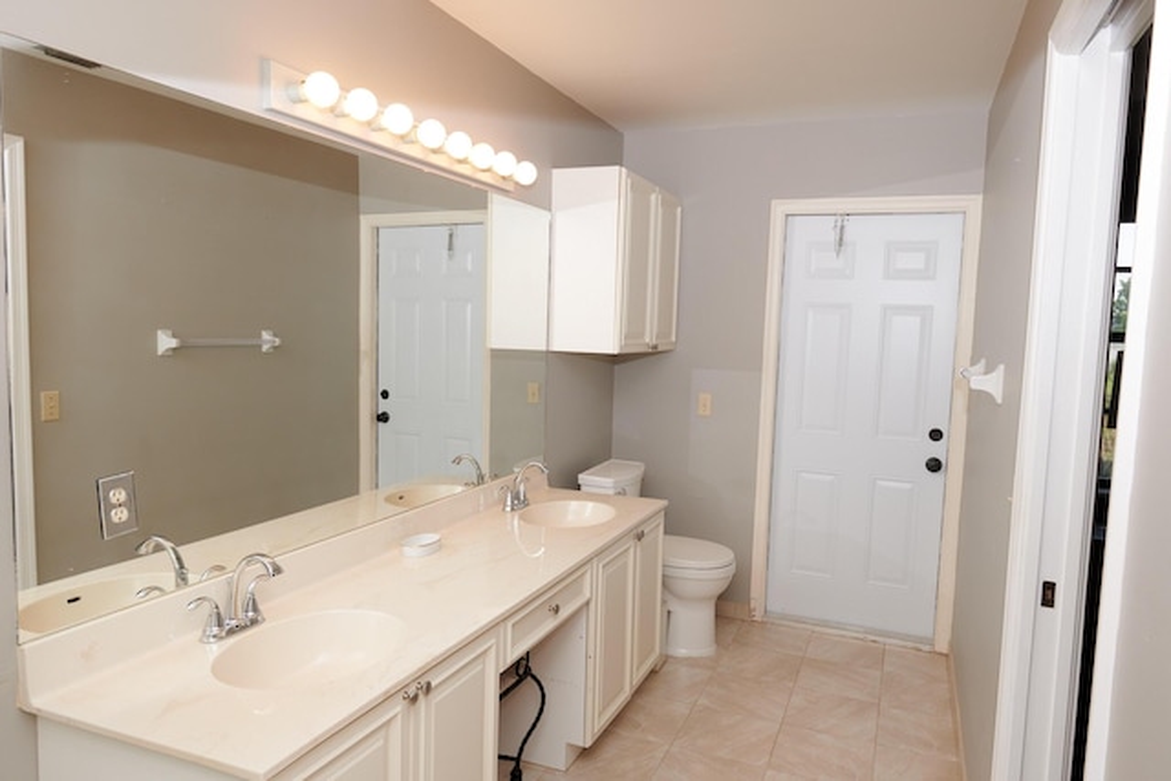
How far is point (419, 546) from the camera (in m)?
2.30
